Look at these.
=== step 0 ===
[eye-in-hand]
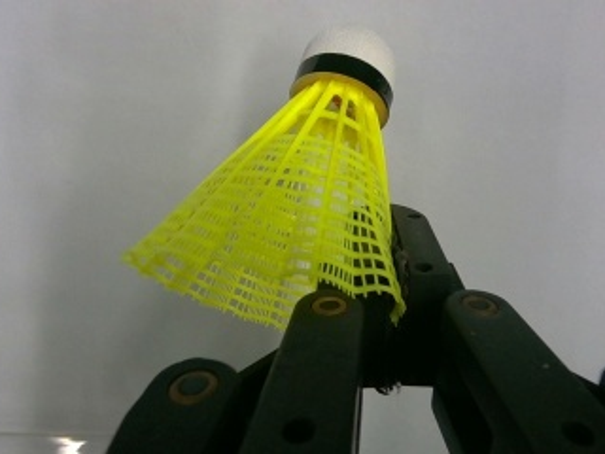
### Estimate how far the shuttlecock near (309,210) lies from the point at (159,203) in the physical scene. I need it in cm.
approximately 9.3 centimeters

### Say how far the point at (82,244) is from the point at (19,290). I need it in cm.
approximately 2.7 centimeters

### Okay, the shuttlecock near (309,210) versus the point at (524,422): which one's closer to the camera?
the point at (524,422)

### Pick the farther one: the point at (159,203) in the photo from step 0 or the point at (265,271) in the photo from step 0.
the point at (159,203) in the photo from step 0

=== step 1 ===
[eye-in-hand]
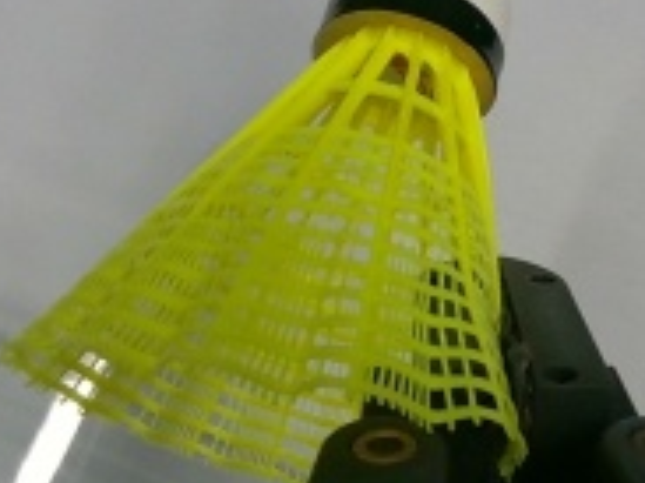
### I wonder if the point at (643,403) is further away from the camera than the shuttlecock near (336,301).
yes

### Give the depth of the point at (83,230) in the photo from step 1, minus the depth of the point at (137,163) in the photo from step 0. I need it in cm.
9.8 centimeters

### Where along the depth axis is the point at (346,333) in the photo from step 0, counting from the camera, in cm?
approximately 6.7 centimeters

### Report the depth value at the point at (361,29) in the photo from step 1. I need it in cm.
approximately 11.8 centimeters

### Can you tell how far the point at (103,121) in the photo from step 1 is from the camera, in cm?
approximately 26.6 centimeters

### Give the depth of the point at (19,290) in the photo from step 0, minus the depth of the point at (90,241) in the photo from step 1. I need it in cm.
-10.0 centimeters

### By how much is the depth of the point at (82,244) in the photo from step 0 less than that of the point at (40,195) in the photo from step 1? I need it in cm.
10.2 centimeters

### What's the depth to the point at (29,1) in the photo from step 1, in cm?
approximately 27.4 centimeters

